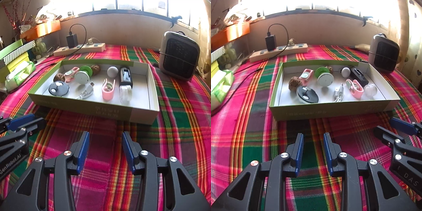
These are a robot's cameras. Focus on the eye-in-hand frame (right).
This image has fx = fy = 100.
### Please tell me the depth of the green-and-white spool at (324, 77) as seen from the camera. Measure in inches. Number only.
7.4

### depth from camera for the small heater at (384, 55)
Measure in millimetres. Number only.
246

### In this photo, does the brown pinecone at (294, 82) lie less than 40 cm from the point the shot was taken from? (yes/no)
yes

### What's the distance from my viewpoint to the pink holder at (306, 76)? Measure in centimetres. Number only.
19.6

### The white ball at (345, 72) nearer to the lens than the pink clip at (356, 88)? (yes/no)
no

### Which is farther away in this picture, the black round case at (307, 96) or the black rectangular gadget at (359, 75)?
black rectangular gadget

